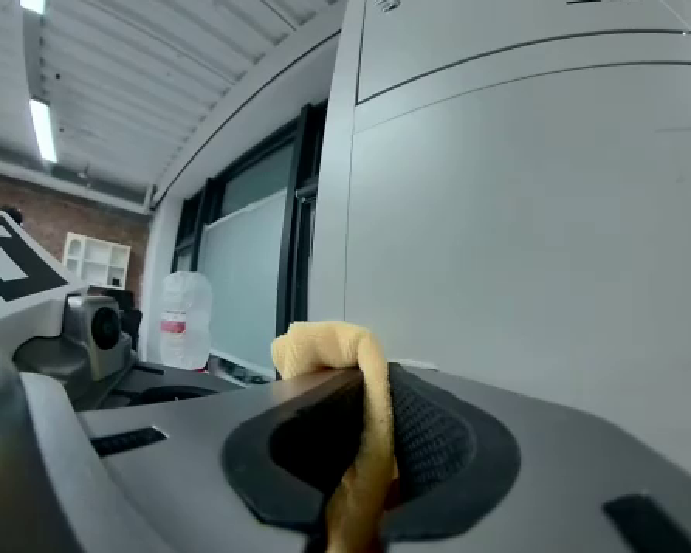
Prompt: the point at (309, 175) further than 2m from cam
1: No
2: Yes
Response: 1

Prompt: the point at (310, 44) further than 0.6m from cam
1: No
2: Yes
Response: 2

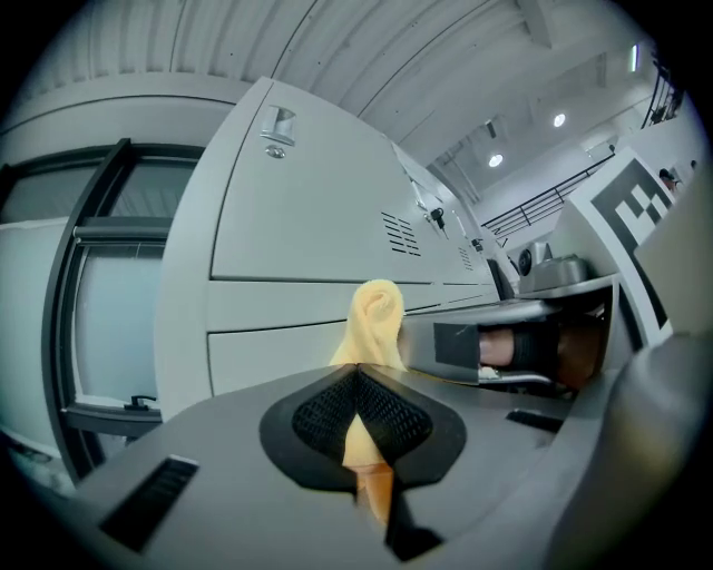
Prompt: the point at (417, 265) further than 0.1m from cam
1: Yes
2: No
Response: 1

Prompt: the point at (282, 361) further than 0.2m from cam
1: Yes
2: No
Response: 2

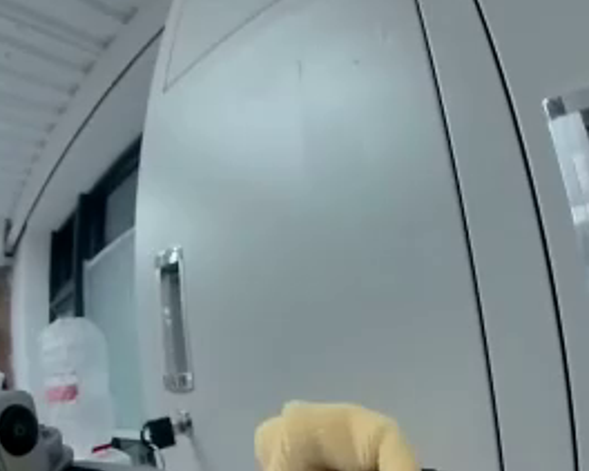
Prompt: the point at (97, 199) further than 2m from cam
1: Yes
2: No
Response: 1

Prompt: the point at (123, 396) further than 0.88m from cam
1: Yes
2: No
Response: 1

